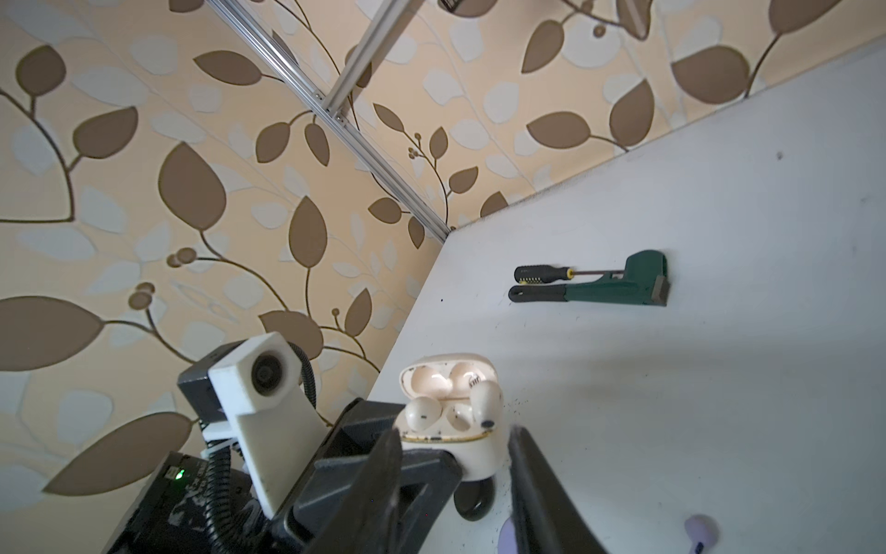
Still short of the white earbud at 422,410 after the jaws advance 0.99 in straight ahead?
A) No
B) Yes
B)
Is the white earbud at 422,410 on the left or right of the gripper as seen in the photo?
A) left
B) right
A)
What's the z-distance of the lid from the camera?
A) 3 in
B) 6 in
B)
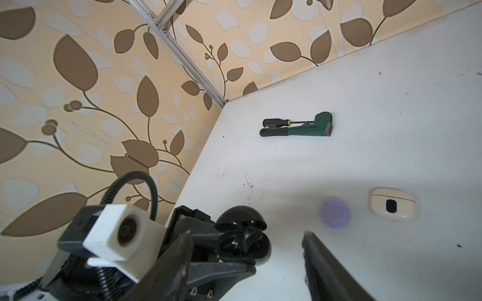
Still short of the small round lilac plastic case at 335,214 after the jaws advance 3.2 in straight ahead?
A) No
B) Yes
B)
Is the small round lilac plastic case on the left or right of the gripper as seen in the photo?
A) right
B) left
A)
